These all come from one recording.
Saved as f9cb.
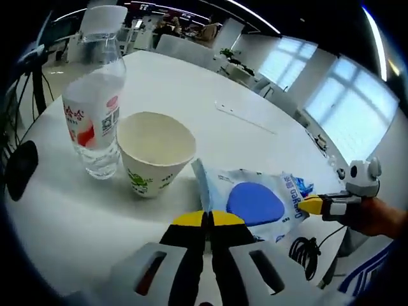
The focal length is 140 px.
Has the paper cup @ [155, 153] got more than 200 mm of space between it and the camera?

no

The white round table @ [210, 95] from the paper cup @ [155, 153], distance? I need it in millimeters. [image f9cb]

367 mm

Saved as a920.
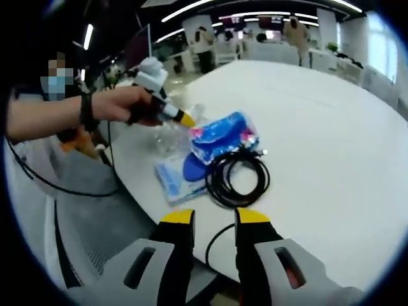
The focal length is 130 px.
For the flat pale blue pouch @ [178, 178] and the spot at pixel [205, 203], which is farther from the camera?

the flat pale blue pouch @ [178, 178]

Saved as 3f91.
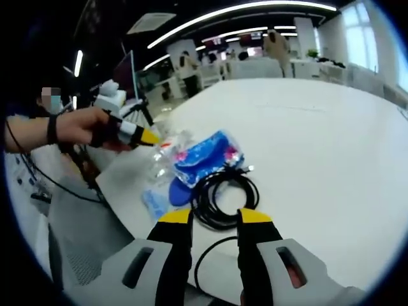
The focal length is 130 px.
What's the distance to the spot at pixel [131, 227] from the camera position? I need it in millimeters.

209 mm

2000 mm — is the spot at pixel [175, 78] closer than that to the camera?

no

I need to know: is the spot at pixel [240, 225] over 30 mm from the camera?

yes

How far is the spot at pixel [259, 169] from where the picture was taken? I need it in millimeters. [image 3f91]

256 mm

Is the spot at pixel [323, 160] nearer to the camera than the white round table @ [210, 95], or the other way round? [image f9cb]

the white round table @ [210, 95]

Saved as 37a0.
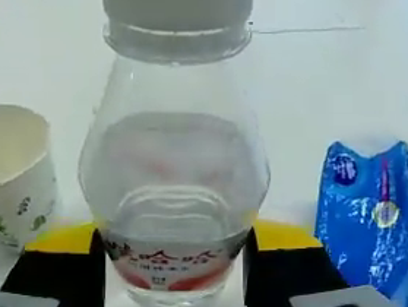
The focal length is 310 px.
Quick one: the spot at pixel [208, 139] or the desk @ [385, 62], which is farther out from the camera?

the desk @ [385, 62]

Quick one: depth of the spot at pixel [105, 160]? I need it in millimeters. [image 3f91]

1359 mm

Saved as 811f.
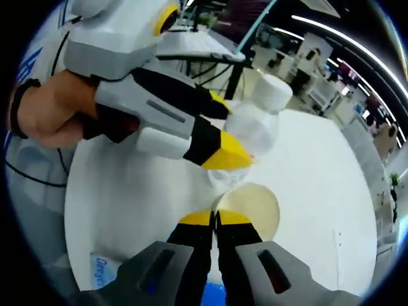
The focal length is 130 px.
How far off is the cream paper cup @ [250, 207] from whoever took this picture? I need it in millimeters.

117 mm

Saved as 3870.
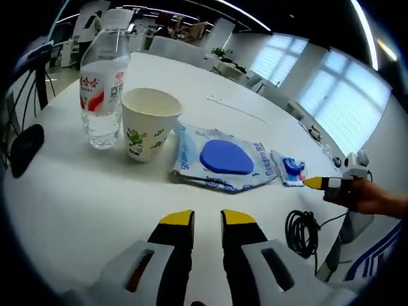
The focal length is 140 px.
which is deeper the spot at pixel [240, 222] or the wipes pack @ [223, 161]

the wipes pack @ [223, 161]

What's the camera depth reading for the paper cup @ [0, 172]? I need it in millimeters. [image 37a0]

162 mm

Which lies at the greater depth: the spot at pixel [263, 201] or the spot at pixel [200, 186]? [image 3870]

the spot at pixel [263, 201]

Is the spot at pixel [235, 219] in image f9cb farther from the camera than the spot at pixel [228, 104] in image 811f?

no

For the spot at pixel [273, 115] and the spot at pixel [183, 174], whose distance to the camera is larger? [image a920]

the spot at pixel [273, 115]

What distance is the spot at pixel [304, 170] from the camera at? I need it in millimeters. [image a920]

218 mm

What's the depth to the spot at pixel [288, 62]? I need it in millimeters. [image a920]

810 mm

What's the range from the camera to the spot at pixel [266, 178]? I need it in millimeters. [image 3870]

244 mm

